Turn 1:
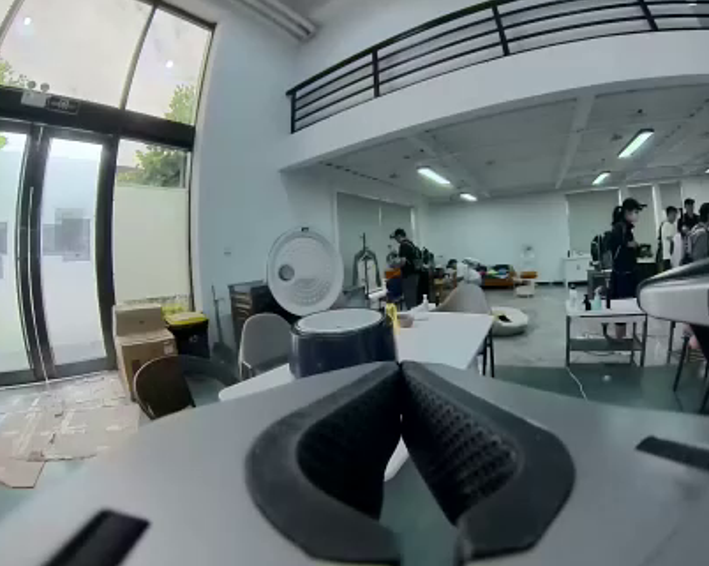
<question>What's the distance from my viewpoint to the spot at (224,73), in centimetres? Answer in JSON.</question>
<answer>{"answer_cm": 309}</answer>
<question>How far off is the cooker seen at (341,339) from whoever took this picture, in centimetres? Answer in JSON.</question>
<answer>{"answer_cm": 66}</answer>
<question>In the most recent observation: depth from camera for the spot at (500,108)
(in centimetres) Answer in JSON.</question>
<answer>{"answer_cm": 209}</answer>
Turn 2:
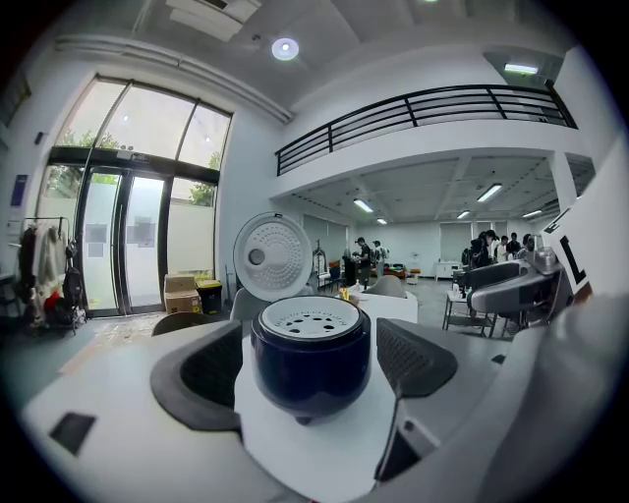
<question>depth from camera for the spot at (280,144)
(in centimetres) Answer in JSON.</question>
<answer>{"answer_cm": 396}</answer>
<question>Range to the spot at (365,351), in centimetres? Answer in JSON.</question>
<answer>{"answer_cm": 25}</answer>
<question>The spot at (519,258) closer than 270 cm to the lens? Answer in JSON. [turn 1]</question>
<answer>{"answer": false}</answer>
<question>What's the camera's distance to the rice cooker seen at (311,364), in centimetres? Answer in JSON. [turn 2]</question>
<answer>{"answer_cm": 21}</answer>
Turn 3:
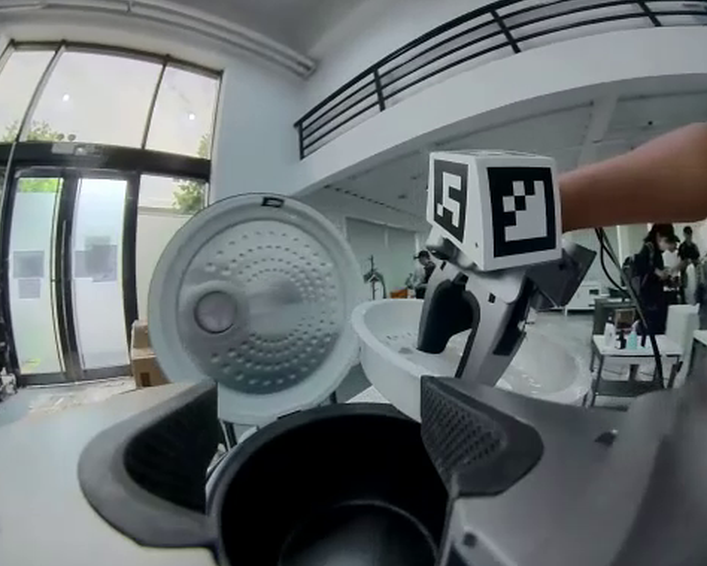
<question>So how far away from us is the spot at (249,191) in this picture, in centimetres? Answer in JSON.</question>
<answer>{"answer_cm": 301}</answer>
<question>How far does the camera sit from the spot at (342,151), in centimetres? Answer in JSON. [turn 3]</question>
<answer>{"answer_cm": 271}</answer>
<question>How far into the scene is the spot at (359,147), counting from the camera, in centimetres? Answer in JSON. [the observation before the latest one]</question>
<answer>{"answer_cm": 225}</answer>
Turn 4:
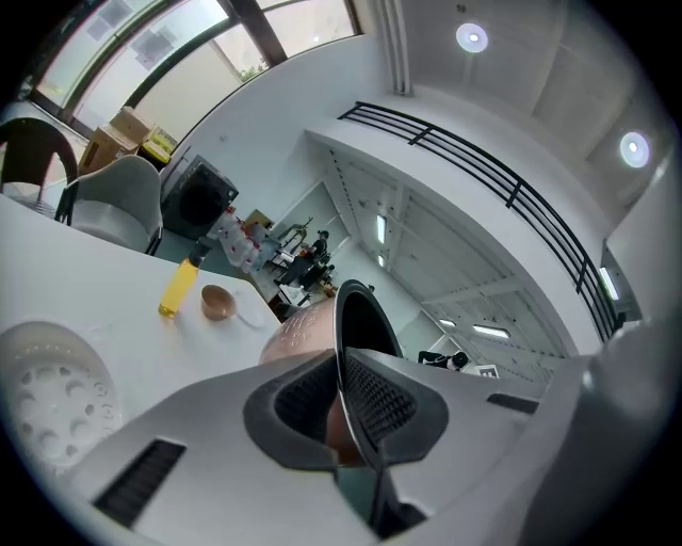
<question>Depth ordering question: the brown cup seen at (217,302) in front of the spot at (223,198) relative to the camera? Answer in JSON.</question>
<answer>{"answer": true}</answer>
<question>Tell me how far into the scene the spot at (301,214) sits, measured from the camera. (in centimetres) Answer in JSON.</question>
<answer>{"answer_cm": 415}</answer>
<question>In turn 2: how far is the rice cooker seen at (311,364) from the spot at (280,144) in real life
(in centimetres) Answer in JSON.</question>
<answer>{"answer_cm": 515}</answer>
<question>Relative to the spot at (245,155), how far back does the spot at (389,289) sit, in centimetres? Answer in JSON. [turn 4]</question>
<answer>{"answer_cm": 412}</answer>
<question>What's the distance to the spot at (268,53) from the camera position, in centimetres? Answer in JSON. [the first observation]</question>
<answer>{"answer_cm": 351}</answer>
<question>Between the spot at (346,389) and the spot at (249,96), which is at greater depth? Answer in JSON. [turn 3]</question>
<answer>{"answer": "spot at (249,96)"}</answer>
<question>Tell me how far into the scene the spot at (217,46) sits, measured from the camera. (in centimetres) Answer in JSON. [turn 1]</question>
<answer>{"answer_cm": 290}</answer>
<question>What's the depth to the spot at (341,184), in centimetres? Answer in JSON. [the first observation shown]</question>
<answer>{"answer_cm": 514}</answer>
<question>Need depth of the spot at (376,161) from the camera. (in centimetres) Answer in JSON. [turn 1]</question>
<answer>{"answer_cm": 456}</answer>
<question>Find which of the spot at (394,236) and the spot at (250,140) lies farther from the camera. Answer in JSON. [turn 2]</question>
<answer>{"answer": "spot at (394,236)"}</answer>
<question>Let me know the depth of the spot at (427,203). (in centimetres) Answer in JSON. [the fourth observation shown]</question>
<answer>{"answer_cm": 231}</answer>
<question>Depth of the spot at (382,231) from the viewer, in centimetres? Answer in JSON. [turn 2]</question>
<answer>{"answer_cm": 688}</answer>
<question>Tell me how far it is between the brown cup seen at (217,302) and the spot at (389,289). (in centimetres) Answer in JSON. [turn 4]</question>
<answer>{"answer_cm": 637}</answer>
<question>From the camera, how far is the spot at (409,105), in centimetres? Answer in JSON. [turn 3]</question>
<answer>{"answer_cm": 206}</answer>
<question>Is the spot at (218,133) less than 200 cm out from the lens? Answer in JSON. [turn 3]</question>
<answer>{"answer": false}</answer>
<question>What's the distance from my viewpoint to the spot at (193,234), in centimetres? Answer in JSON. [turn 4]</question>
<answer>{"answer_cm": 167}</answer>
